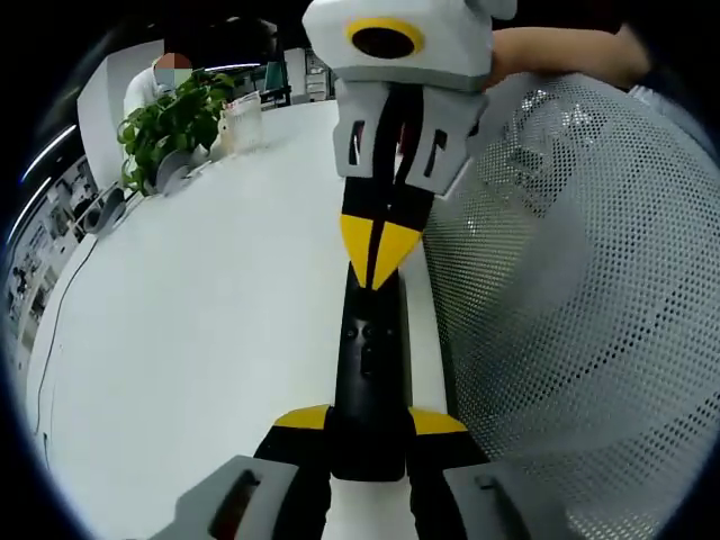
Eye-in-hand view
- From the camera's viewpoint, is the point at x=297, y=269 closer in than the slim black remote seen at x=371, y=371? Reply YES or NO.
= NO.
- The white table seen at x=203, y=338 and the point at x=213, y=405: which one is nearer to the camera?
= point at x=213, y=405
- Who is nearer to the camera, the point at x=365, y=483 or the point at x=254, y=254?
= point at x=365, y=483
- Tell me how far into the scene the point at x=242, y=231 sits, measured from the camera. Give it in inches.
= 9.2
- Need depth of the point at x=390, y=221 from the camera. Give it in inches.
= 5.1
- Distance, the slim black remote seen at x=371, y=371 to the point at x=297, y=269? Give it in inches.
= 4.4
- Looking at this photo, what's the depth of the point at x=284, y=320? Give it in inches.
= 6.6
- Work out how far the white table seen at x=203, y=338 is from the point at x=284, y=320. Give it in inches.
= 2.9
